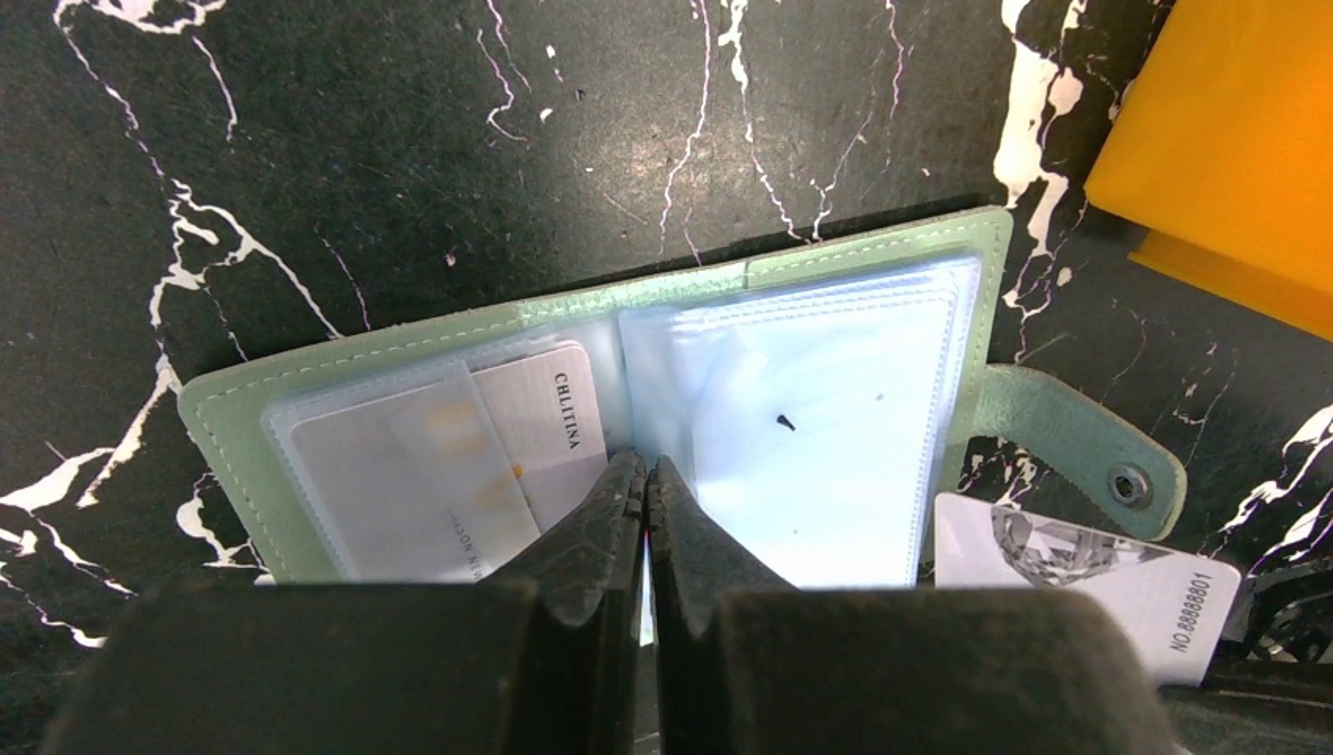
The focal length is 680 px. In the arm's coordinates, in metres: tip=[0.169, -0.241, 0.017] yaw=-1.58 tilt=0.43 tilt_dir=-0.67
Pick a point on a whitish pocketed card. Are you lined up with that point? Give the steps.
Whitish pocketed card: at (456, 456)
Going straight down, the gripper lands at: (640, 457)
Offset right in the picture ≈ -0.038 m
Offset up in the picture ≈ 0.013 m
Picture right, in the arm's axes = (cos(yaw), sin(yaw)) = (cos(-1.58), sin(-1.58)) = (-0.009, -1.000)
Picture up, in the arm's axes = (-sin(yaw), cos(yaw)) = (1.000, -0.009)
Move = offset right · picture right + offset up · picture up = -0.038 · (-0.009, -1.000) + 0.013 · (1.000, -0.009) = (0.013, 0.038) m
Target = tip + move = (0.169, -0.241) + (0.013, 0.038) = (0.182, -0.203) m
Distance to move = √(0.013² + 0.038²) = 0.040 m
Lined up (within 0.02 m)? 0.040 ≥ 0.02, so no
